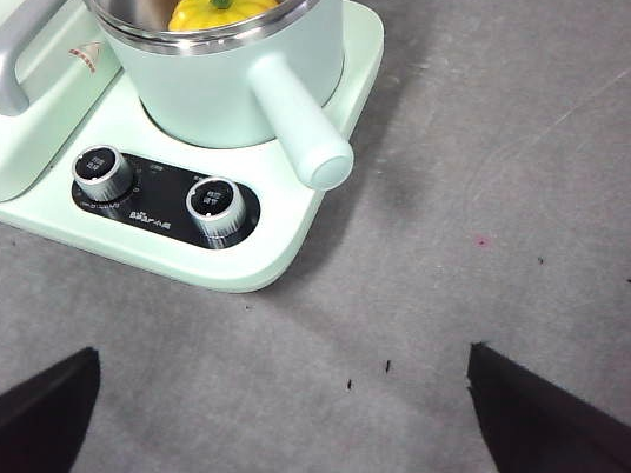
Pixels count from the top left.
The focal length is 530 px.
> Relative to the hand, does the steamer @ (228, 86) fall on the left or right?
It's left for the steamer @ (228, 86).
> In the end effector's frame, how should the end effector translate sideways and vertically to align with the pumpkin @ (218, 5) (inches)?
Go 1.7 inches left and 3.4 inches up.
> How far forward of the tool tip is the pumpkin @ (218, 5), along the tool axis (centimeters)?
28.7 centimeters in the pointing direction.
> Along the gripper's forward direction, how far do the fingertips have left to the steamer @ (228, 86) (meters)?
0.217 meters or so.
